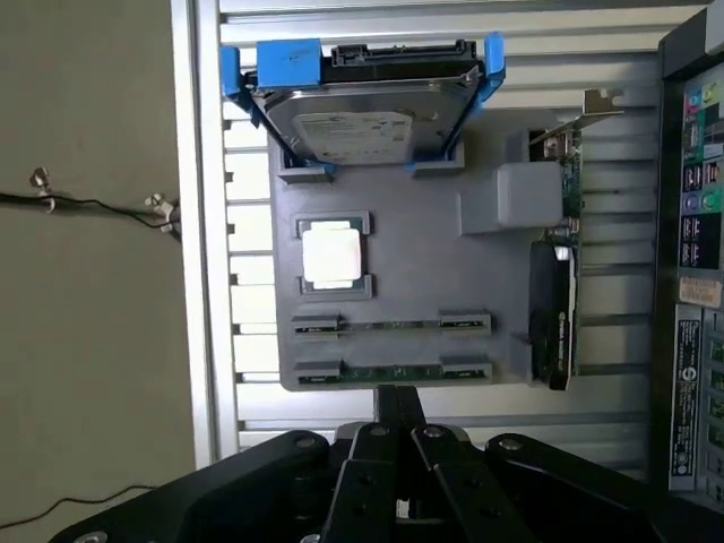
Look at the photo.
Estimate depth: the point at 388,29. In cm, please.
The camera is separated from the point at 388,29 by 34.1 cm.
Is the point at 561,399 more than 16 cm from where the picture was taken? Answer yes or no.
yes
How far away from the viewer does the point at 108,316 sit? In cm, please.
Looking through the camera, the point at 108,316 is about 119.2 cm away.
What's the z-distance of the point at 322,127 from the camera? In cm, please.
The point at 322,127 sits 23.4 cm from the camera.
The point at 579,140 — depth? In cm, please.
Looking through the camera, the point at 579,140 is about 25.4 cm away.
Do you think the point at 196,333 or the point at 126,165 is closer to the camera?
From the camera's viewpoint, the closer of the point at 196,333 and the point at 126,165 is the point at 196,333.
